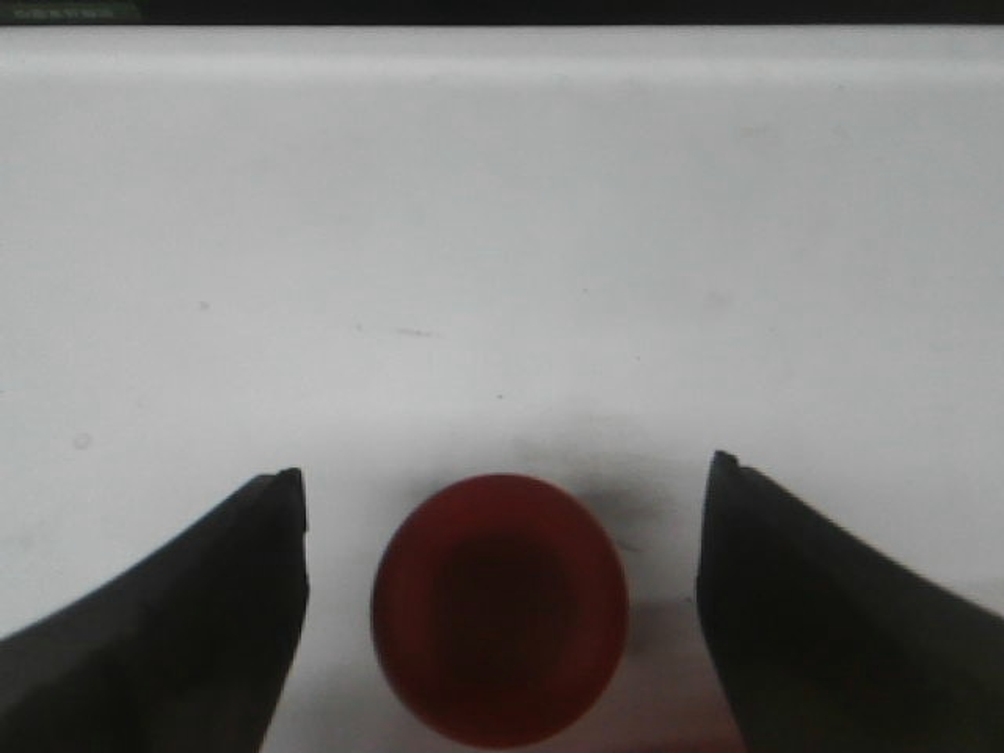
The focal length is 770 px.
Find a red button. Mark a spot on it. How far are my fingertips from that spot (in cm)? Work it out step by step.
Where the fingertips would meet: at (500, 564), depth ≈ 11.6 cm
Red button: at (499, 592), depth ≈ 10.9 cm
Forward = object depth − fingertip depth = 10.9 − 11.6 = -0.7 cm
Right of the fingertips ≈ 0.0 cm
Down from the fingertips ≈ 0.2 cm
Straight-line distance = √(forward² + right² + down²) = √((-0.7)² + 0.0² + 0.2²) = 0.7 cm
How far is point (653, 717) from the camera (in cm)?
16.8
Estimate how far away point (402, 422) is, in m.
0.187
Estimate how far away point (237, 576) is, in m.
0.090
